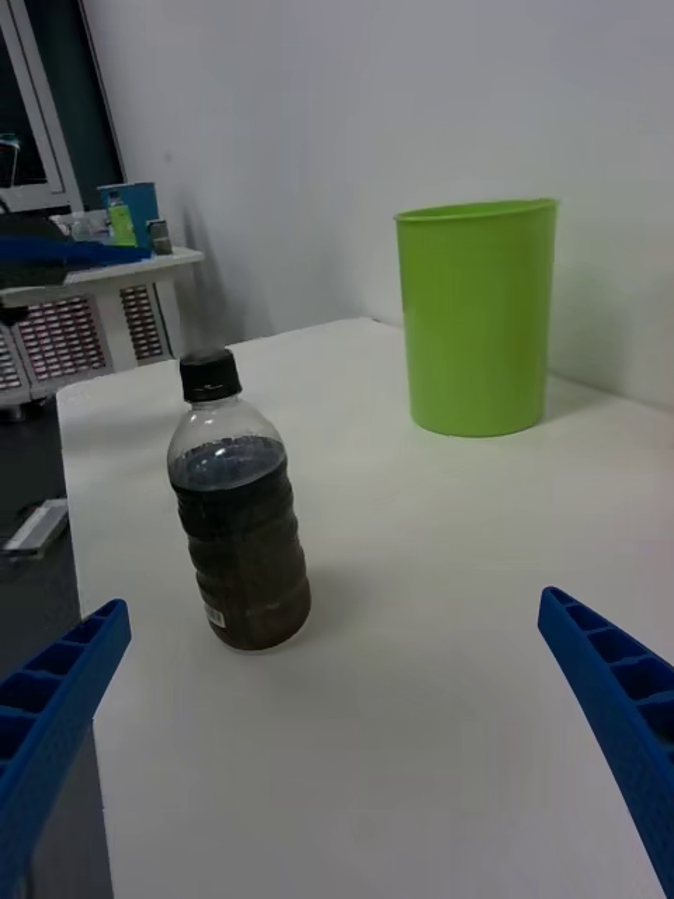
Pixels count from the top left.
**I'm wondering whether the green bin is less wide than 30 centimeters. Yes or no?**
yes

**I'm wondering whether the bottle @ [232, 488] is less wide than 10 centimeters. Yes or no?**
yes

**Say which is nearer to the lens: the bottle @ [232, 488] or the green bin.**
the bottle

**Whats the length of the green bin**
26.3 centimeters

